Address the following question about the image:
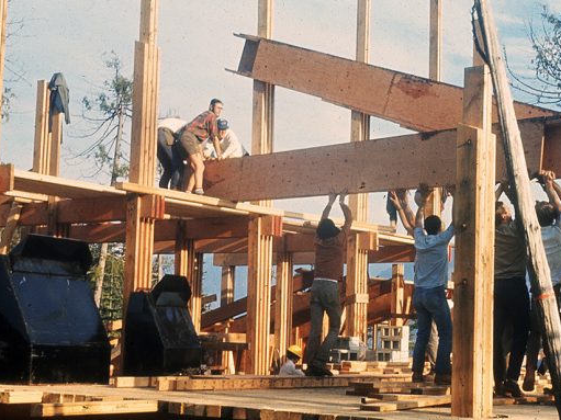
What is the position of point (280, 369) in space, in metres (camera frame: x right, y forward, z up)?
(0.00, 14.41, -2.16)

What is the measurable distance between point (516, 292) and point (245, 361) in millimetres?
5809

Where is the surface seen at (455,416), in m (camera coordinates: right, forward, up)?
(1.20, 7.25, -1.42)

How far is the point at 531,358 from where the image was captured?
10343mm

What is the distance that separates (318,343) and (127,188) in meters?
2.97

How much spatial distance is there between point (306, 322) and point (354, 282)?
2.82 meters

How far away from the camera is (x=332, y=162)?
11327 millimetres

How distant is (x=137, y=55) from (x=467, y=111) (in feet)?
22.0

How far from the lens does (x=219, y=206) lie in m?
13.8

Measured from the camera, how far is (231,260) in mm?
21399

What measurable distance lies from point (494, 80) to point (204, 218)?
28.0ft

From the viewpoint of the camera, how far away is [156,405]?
310 inches

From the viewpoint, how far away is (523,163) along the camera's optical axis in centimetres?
753

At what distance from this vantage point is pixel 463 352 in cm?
726

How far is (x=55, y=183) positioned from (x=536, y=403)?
6094 mm

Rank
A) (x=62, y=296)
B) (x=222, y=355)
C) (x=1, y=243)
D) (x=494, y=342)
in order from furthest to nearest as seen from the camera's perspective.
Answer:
(x=222, y=355) → (x=1, y=243) → (x=62, y=296) → (x=494, y=342)

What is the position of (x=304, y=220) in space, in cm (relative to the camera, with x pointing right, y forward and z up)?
(37, 1623, -17)

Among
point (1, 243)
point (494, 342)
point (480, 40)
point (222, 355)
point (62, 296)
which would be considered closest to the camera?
point (480, 40)

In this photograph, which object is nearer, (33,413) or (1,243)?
(33,413)

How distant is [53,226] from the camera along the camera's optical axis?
1466 cm

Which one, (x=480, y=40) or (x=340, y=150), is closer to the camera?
(x=480, y=40)

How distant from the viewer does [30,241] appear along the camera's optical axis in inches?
451

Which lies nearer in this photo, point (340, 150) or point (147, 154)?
point (340, 150)
